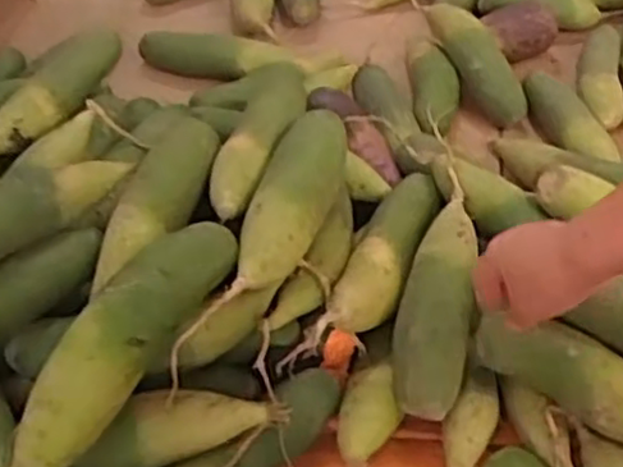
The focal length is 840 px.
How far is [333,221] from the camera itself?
0.740m

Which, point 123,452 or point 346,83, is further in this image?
point 346,83

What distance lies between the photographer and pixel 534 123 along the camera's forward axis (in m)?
0.982

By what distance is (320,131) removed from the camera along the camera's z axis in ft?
2.445

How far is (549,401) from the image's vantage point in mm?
665

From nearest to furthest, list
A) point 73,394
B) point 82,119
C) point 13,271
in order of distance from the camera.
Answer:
point 73,394 → point 13,271 → point 82,119

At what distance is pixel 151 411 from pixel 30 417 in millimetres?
90

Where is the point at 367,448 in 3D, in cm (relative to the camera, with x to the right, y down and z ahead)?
(4.4, 16.4, 64.9)

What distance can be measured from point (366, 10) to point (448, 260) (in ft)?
1.945

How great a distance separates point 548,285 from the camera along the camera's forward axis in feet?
1.705

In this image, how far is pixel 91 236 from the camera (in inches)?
27.88

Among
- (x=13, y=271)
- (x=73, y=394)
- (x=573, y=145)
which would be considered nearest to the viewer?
(x=73, y=394)

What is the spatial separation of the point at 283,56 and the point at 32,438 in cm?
60.7

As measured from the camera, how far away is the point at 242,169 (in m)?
0.731

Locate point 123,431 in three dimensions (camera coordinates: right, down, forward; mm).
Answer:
(-132, 141, 630)

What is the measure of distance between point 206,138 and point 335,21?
1.574 feet

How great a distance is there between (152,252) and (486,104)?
53.5cm

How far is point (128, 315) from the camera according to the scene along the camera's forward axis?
1.980 feet

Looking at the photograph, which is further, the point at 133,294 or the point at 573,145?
the point at 573,145

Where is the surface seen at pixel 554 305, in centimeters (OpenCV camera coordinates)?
(15.7, 4.7, 52.9)

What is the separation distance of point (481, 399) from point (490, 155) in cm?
37.6

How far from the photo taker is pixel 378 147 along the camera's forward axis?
2.896 feet

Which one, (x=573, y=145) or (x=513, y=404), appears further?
(x=573, y=145)
